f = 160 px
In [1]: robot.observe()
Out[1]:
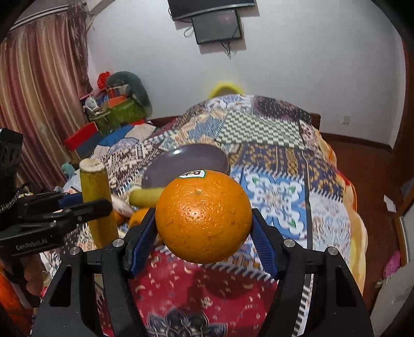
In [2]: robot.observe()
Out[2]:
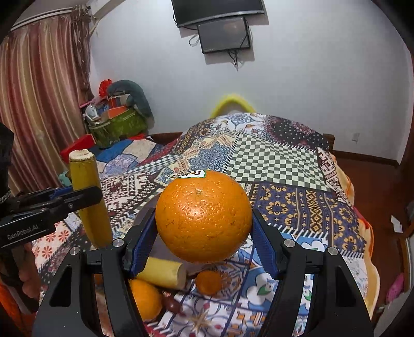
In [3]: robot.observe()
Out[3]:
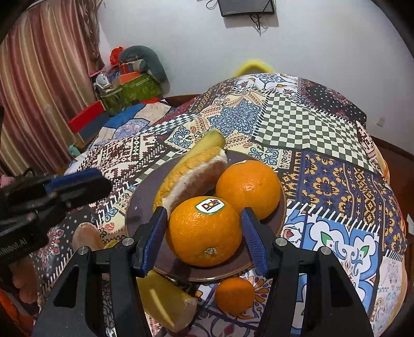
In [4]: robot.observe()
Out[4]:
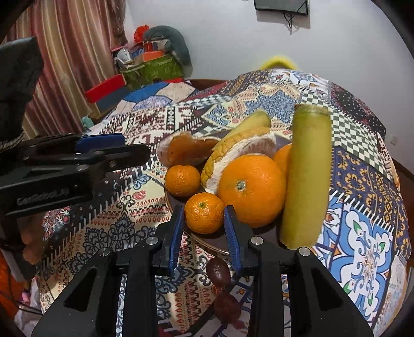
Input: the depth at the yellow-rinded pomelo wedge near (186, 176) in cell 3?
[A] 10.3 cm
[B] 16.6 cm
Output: B
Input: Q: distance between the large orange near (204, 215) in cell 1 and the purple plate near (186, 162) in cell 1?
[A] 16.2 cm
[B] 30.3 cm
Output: B
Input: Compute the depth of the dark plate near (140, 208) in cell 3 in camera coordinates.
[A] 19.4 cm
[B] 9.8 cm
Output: A
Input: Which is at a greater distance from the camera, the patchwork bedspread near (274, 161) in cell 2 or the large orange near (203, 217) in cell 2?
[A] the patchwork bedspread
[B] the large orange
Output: A
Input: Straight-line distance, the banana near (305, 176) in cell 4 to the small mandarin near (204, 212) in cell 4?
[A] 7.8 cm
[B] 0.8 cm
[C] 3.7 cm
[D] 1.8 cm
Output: A
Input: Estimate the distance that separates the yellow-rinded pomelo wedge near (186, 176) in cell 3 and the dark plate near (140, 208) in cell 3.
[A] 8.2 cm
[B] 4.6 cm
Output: A
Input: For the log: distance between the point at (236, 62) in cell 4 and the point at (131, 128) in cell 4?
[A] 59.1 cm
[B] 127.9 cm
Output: B
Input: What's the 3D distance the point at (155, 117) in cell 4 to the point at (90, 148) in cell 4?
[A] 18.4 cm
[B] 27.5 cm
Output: A
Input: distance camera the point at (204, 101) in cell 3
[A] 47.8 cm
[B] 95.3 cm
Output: A
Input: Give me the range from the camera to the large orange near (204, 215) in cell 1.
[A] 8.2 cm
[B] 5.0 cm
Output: A
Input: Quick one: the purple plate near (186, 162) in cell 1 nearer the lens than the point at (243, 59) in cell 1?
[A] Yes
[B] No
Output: A
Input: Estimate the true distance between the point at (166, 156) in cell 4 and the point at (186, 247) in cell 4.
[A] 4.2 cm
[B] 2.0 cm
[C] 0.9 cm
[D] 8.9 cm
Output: D
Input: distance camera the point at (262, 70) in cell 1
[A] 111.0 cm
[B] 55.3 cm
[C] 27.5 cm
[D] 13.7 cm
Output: A
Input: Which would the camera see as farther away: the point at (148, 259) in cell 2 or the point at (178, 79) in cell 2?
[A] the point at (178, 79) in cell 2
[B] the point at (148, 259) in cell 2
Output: A
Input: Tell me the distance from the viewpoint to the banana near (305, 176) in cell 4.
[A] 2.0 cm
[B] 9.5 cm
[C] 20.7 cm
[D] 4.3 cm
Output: B
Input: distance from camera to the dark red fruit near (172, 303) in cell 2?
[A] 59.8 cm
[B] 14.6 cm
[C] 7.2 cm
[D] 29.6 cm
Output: B
